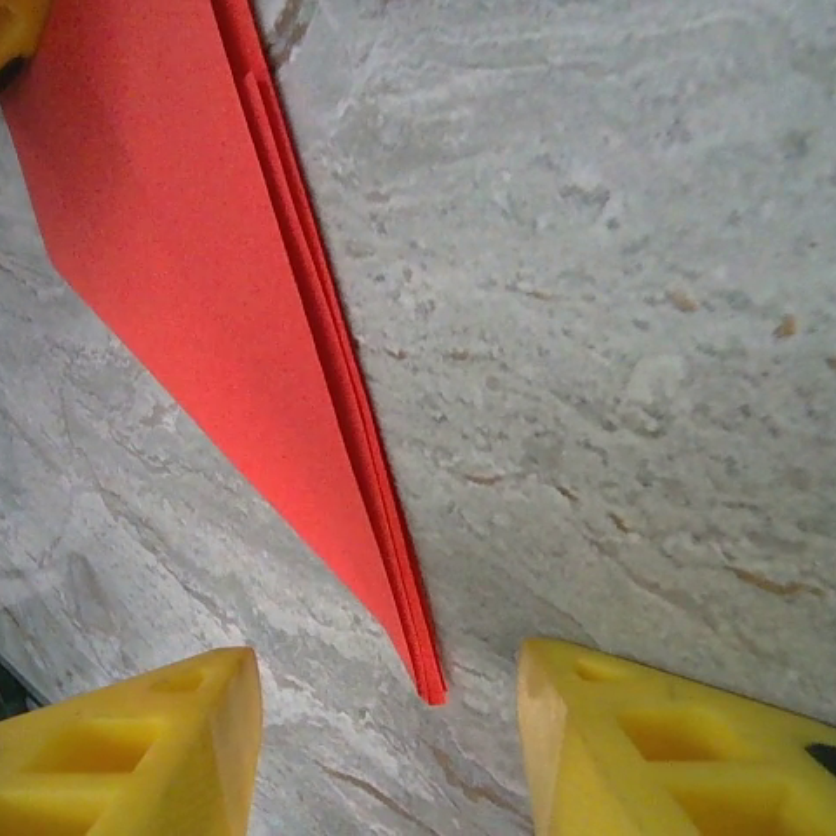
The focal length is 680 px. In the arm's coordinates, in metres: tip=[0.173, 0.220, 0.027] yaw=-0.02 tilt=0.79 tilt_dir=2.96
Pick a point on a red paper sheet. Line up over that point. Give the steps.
Red paper sheet: pixel (154, 138)
Going straight down, the gripper lands at: (455, 629)
Gap right in the image ~ -0.064 m
Gap up in the image ~ 0.073 m
Image right, in the arm's axes = (cos(yaw), sin(yaw)) = (cos(-0.02), sin(-0.02)) = (1.000, -0.020)
Image up, in the arm's axes = (-sin(yaw), cos(yaw)) = (0.020, 1.000)
Move = gap right * image right + gap up * image up = -0.064 * (1.000, -0.020) + 0.073 * (0.020, 1.000) = (-0.063, 0.074) m
Target = tip + move = (0.173, 0.220) + (-0.063, 0.074) = (0.110, 0.294) m
Length of the move = sqrt((-0.063)**2 + 0.074**2) = 0.097 m
Lined up to begin with (within 0.02 m)? 0.097 >= 0.02, so no
